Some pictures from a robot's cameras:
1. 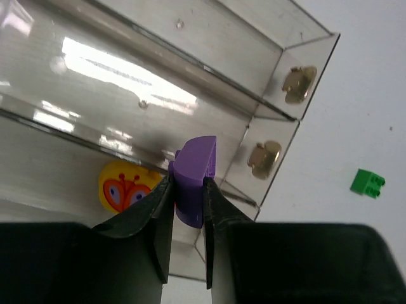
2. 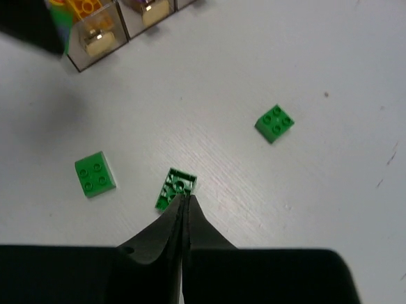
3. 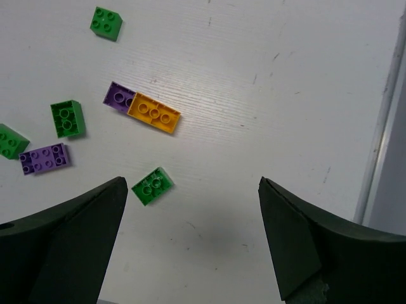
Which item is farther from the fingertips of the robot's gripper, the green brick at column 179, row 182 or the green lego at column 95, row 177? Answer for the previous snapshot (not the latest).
the green lego

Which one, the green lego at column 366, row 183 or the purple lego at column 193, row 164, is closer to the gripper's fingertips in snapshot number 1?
the purple lego

